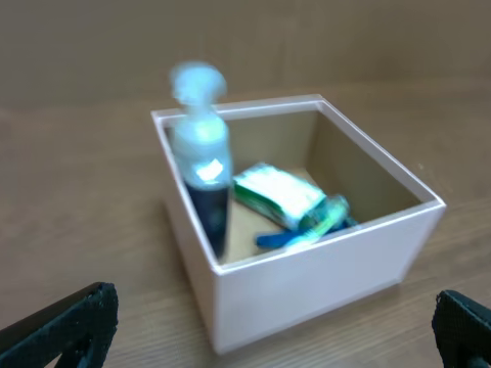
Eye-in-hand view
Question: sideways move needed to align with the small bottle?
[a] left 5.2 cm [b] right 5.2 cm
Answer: [a]

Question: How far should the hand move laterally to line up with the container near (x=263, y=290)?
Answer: left 0.7 cm

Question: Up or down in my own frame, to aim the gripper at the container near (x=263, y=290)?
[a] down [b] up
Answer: [a]

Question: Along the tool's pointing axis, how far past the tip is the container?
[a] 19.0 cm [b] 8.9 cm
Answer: [b]

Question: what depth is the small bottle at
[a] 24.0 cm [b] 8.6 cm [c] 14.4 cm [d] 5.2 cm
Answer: [a]

